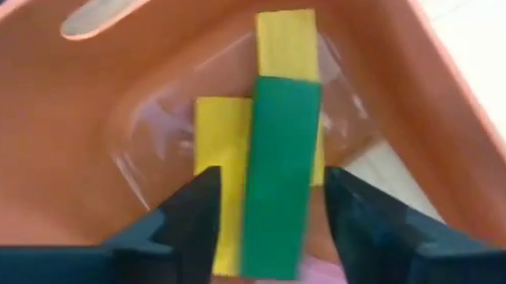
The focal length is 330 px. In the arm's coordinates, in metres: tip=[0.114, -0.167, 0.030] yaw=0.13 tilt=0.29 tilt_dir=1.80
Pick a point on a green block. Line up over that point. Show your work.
Green block: at (287, 98)
Where the gripper would land: (275, 179)
Error right in the picture: about 0.005 m
Error up in the picture: about 0.029 m
Picture right, in the arm's axes = (cos(yaw), sin(yaw)) = (cos(0.13), sin(0.13)) = (0.992, 0.130)
Picture up, in the arm's axes = (-sin(yaw), cos(yaw)) = (-0.130, 0.992)
Move = error right * picture right + error up * picture up = 0.005 * (0.992, 0.130) + 0.029 * (-0.130, 0.992) = (0.001, 0.029) m
Goal = tip + move = (0.114, -0.167) + (0.001, 0.029) = (0.115, -0.138) m
Distance to move = sqrt(0.001^2 + 0.029^2) = 0.029 m
Lined up before the move (within 0.02 m)? 0.029 >= 0.02, so no
